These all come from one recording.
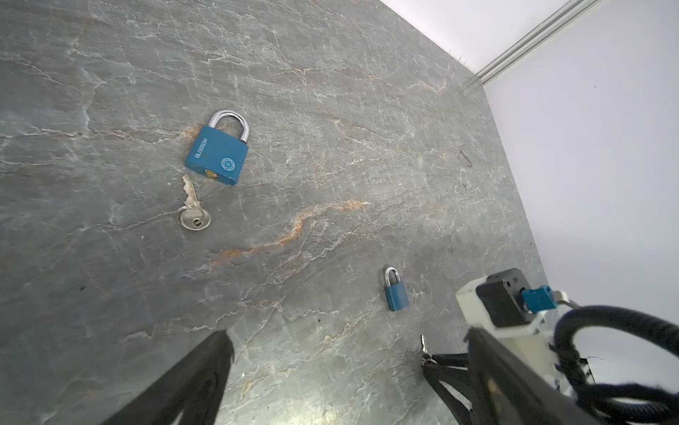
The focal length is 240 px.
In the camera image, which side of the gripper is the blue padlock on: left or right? Left
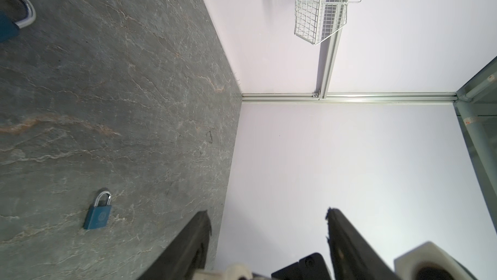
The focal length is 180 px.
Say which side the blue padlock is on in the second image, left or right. Left
